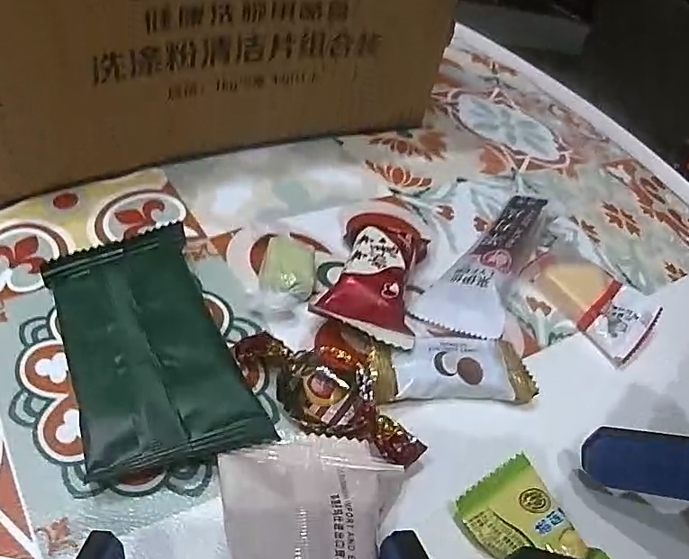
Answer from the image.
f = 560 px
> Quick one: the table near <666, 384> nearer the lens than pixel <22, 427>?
No.
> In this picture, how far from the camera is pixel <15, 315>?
16.5 cm from the camera.
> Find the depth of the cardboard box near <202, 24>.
Close to 20.0 cm.
